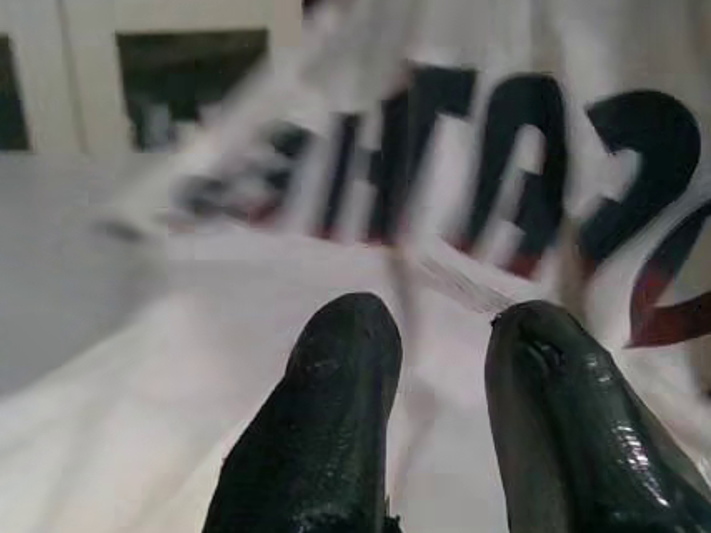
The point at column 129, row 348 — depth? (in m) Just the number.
0.325
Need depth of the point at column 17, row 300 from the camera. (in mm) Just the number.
383
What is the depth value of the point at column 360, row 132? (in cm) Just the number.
44.7
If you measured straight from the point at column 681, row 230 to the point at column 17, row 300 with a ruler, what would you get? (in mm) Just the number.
351
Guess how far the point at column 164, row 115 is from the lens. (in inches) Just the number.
41.5
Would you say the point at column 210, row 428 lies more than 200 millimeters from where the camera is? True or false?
True
